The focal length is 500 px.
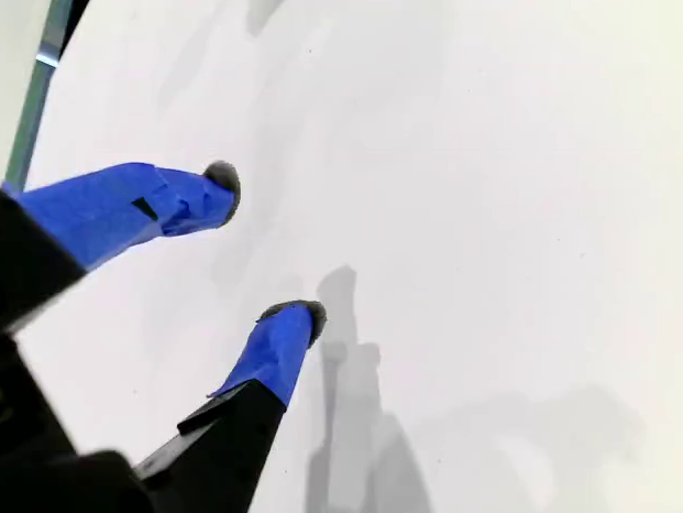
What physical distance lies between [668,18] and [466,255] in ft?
0.221

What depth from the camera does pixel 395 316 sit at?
14.3cm

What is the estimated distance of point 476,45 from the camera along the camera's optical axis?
13.9 cm

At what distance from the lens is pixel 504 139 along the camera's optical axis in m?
0.128

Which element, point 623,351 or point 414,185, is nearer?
point 623,351

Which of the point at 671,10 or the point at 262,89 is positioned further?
the point at 262,89

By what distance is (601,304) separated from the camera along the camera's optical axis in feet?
0.343

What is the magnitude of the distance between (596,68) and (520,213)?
3.6 centimetres

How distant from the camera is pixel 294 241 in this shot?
186mm

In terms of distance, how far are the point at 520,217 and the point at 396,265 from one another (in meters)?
0.039

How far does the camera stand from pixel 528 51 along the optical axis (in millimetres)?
127

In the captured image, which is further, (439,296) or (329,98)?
(329,98)

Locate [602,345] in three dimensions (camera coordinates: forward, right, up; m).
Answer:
(0.103, 0.054, -0.018)

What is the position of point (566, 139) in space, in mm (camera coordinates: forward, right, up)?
(116, 53, 27)

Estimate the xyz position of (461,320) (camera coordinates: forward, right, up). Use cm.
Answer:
(12.7, 3.1, -1.7)

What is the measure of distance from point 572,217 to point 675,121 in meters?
0.027

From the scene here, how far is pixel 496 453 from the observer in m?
0.114

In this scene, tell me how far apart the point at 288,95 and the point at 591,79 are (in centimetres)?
12.8

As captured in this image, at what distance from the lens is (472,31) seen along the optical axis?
0.464 feet

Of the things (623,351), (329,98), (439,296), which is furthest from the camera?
(329,98)

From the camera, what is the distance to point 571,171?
4.50 inches

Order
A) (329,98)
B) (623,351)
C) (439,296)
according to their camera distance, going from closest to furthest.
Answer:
(623,351) → (439,296) → (329,98)

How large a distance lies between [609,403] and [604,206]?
41 mm
